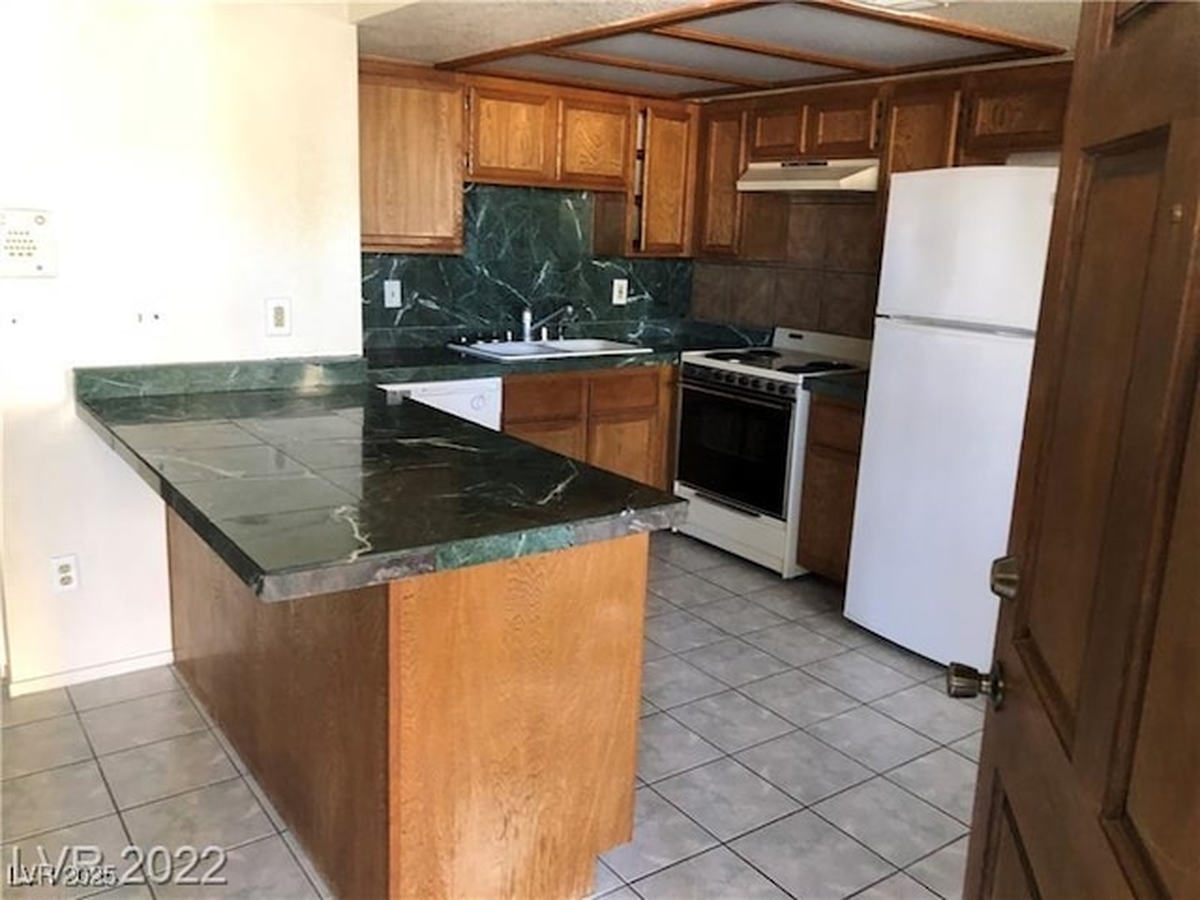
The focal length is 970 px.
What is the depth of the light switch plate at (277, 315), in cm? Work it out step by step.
Edges: (278, 298), (278, 336)
Actual size ≈ 12.7 cm
Apparent size = 336 - 298 = 38 px
Distance from the camera = focal length * actual size / apparent size = 970 * 12.7 / 38 = 324.2 cm
